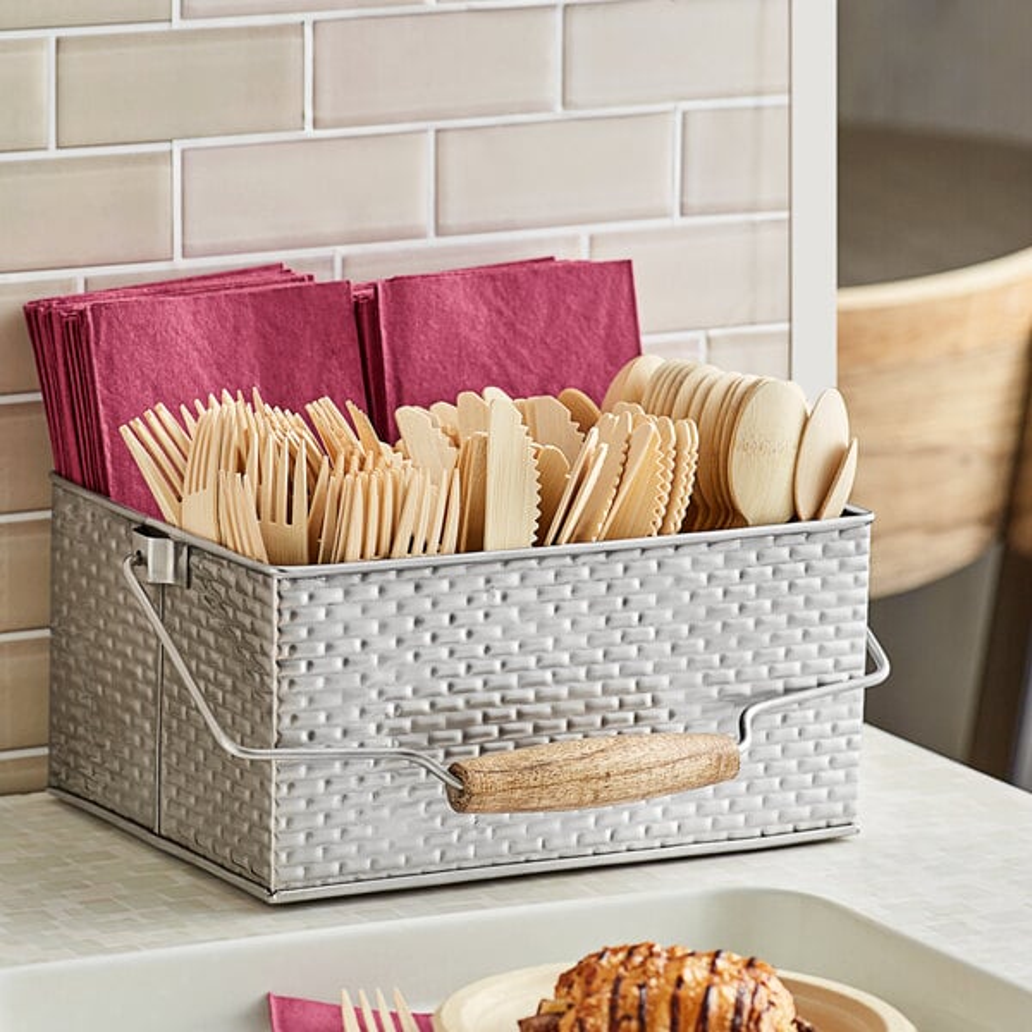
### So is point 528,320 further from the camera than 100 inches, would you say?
No.

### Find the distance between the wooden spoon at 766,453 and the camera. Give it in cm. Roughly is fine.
The distance between the lens and the wooden spoon at 766,453 is 136 centimetres.

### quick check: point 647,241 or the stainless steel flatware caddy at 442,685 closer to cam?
Comparing how far point 647,241 and the stainless steel flatware caddy at 442,685 are from the camera, the nearer is the stainless steel flatware caddy at 442,685.

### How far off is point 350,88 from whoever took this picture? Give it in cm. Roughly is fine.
The range from the camera to point 350,88 is 150 centimetres.

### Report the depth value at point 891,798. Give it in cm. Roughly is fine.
Measured from the camera, point 891,798 is 147 centimetres away.

